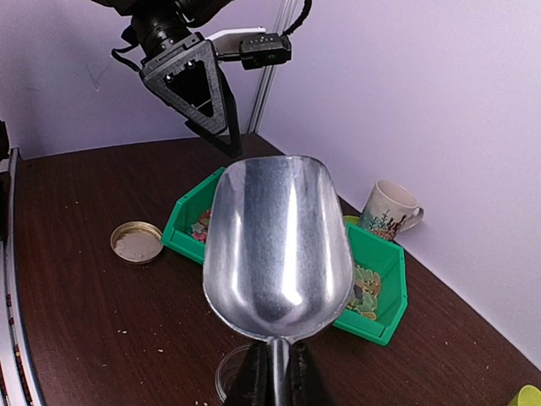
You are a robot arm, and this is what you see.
- the empty metal scoop at (279, 245) depth value: 12.8 cm
- pixel (497, 192) depth value: 45.6 cm
- pixel (262, 134) depth value: 93.6 cm
- pixel (504, 337) depth value: 44.2 cm
